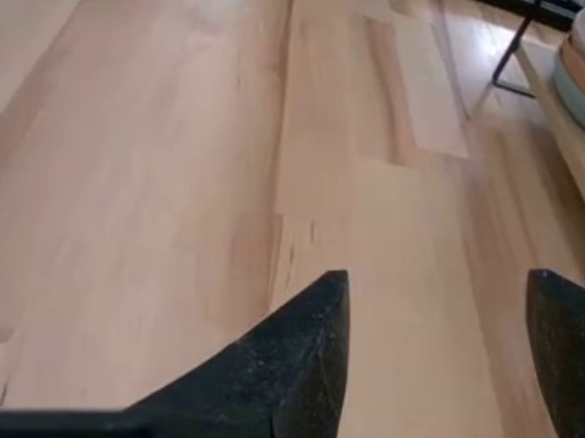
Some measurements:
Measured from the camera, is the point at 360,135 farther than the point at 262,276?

Yes.

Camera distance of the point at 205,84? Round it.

37 centimeters.

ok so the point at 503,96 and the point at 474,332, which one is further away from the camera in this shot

The point at 503,96.

